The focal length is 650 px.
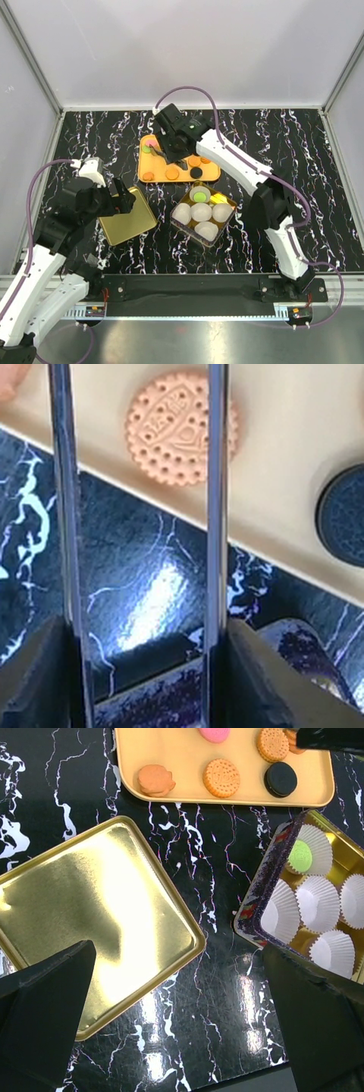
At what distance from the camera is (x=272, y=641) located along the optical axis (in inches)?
11.32

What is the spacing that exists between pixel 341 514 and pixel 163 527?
0.08 metres

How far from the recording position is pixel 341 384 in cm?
27.3

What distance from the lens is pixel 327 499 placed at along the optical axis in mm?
275

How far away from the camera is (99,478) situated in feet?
0.95

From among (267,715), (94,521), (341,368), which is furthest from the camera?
(94,521)

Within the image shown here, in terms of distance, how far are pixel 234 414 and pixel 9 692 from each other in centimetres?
19.8

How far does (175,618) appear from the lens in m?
0.31

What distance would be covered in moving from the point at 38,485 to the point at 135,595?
0.07 m

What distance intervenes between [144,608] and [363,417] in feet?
0.42

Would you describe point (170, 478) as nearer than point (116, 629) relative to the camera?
Yes

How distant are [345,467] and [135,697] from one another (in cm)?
14.1

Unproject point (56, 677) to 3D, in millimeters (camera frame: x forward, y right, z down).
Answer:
(117, -23, 24)

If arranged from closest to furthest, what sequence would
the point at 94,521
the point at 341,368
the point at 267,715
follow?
the point at 267,715 < the point at 341,368 < the point at 94,521

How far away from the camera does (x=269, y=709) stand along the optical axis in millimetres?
92

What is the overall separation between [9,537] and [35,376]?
75 millimetres

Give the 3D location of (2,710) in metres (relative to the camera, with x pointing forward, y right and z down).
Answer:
(0.089, -0.025, 0.023)

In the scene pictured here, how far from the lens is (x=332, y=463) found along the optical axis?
282 millimetres

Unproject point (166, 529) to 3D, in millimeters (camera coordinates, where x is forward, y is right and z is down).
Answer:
(294, -7, -7)

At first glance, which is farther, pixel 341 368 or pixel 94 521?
pixel 94 521

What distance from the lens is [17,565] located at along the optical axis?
299 mm

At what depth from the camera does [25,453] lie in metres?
0.29

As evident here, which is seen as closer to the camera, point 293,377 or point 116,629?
point 293,377
